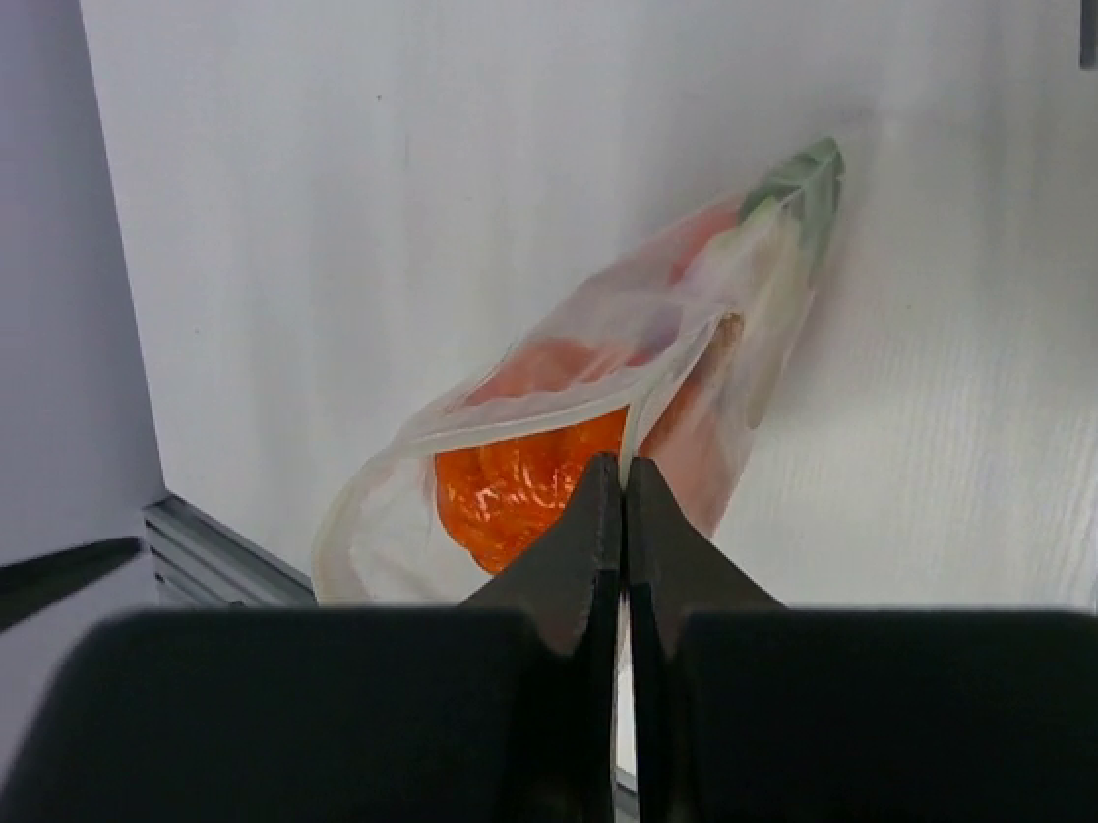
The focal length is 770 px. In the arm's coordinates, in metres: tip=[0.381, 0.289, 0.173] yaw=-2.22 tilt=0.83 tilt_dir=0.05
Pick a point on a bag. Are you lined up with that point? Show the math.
Bag: at (658, 363)
Where the gripper would land if lowered straight down: (886, 324)
Gap right in the picture: about -0.010 m
Gap up in the picture: about 0.014 m (measured parallel to the ground, though from here the point appears below the landing spot)
Picture right, in the arm's axes = (cos(yaw), sin(yaw)) = (cos(-2.22), sin(-2.22)) = (-0.605, -0.797)
Picture up, in the arm's axes = (-sin(yaw), cos(yaw)) = (0.797, -0.605)
Move = gap right * picture right + gap up * picture up = -0.010 * (-0.605, -0.797) + 0.014 * (0.797, -0.605) = (0.017, 0.000) m
New position = tip + move = (0.381, 0.289) + (0.017, 0.000) = (0.398, 0.289) m
Distance to move = sqrt(0.017^2 + 0.000^2) = 0.017 m
Lined up (within 0.02 m)? 0.017 < 0.02, so yes
